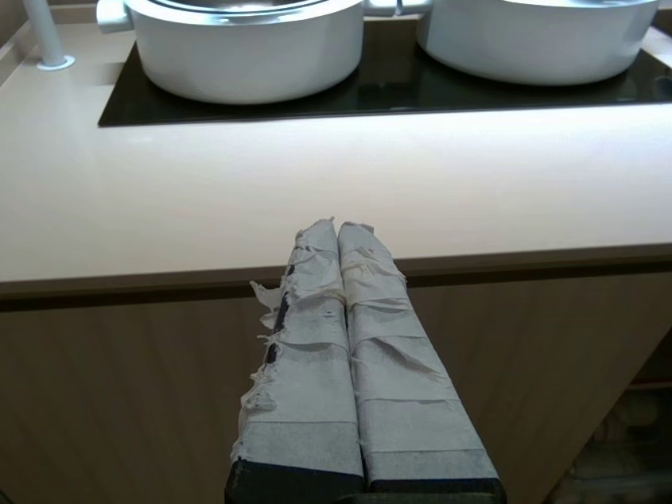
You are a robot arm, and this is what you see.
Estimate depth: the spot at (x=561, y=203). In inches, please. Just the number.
22.0
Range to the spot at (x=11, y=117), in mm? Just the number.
675
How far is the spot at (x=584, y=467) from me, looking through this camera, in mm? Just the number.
1035
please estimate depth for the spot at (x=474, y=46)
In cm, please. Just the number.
74.8
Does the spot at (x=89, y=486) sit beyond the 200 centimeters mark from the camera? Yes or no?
no
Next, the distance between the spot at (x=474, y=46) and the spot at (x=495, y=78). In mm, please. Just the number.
54
